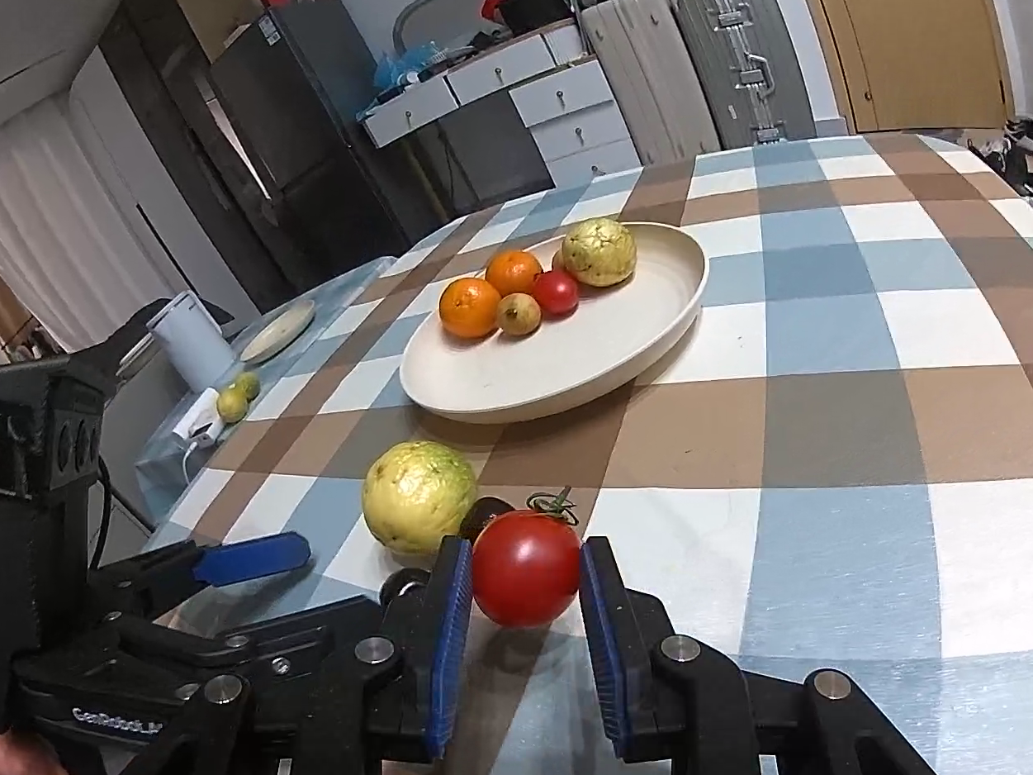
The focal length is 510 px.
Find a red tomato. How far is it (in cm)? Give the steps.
Pixel: (524, 553)
Edge pixels: (526, 510), (526, 625)
Span in the image = 625 - 510 = 115 px
Real span ~ 3.0 cm
Distance from the camera = focal length * real span / span in the image = 510 * 3.0 / 115 = 13.3 cm
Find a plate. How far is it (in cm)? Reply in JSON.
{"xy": [295, 319], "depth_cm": 98.7}
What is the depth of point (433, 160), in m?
2.193
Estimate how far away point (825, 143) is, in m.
0.401
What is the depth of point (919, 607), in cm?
11.3
